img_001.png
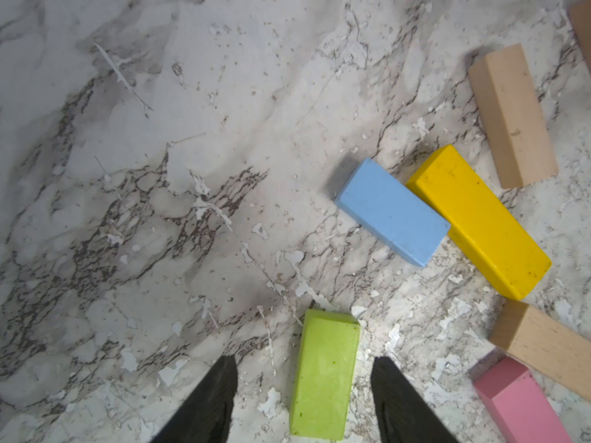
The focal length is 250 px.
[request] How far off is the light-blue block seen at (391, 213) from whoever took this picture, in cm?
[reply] 13.8
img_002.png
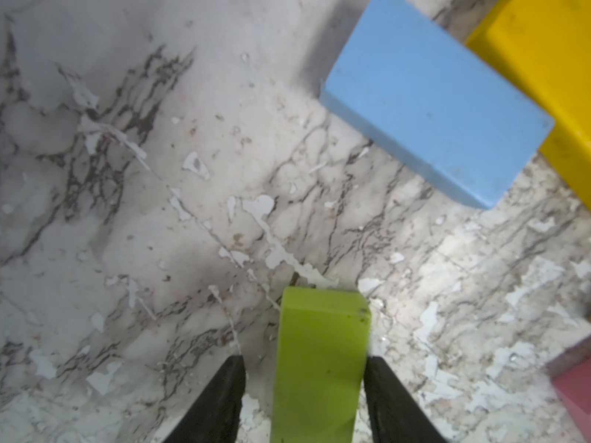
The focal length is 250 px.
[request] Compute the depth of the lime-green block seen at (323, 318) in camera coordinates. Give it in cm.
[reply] 7.8
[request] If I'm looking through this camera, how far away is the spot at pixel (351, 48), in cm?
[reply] 6.9
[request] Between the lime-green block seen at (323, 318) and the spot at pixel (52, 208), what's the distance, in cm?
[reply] 10.4
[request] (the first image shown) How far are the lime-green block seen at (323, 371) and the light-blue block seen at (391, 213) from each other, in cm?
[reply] 8.9
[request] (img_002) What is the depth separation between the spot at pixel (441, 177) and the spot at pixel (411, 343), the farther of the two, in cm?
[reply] 2.5
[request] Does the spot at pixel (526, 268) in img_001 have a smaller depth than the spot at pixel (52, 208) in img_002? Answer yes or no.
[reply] no
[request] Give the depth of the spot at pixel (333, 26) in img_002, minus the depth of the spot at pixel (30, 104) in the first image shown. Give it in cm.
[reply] -6.2
